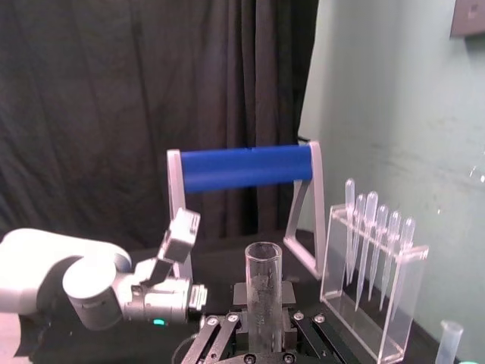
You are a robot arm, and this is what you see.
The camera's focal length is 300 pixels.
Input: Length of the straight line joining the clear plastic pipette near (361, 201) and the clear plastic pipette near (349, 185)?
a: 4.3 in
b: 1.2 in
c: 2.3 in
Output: b: 1.2 in
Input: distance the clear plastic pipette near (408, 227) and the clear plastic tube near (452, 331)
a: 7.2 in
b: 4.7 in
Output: b: 4.7 in
